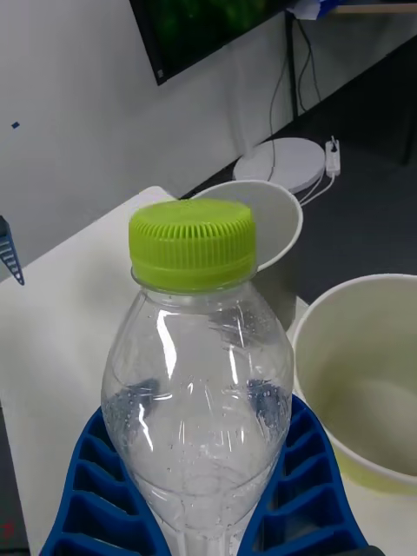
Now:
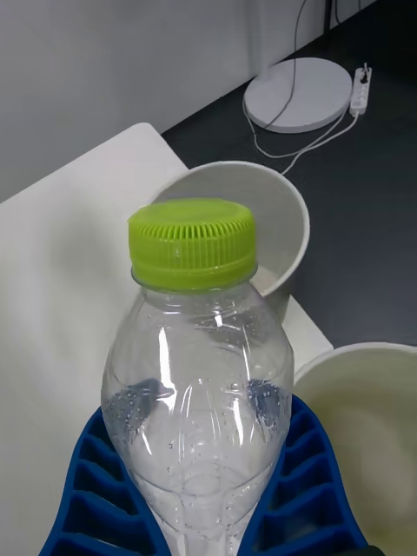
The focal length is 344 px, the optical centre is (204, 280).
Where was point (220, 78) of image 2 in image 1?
[210, 160]
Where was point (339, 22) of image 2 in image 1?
[305, 110]
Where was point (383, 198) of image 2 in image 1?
[369, 241]
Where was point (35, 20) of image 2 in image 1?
[57, 126]
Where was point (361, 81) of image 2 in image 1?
[332, 150]
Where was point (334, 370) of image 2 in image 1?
[338, 311]
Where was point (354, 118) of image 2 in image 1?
[332, 179]
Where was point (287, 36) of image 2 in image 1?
[263, 123]
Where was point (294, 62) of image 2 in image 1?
[273, 142]
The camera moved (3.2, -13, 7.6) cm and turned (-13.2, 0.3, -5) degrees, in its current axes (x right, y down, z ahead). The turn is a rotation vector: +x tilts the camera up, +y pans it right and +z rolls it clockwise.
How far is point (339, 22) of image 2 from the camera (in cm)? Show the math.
Same point in image 1: (305, 110)
Lens distortion: too large to triangulate
Estimated depth ≈ 211.5 cm
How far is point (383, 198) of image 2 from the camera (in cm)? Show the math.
Same point in image 1: (369, 241)
Lens distortion: small
With the camera's turn undone = (369, 241) rotated by (13.2, -0.3, 5) degrees = (381, 173)
Parallax in y = 173 - 198 = -25 px
Pixels from centre = 173 - 280 = -107 px
Depth = (focal length · move down - pixels from centre · move ahead) / parallax = (344 · (-13) - (-107) · 7.6) / (-25) = (-4472 - (-813.2)) / (-25) = -3658.8 / (-25) = 146.4 cm
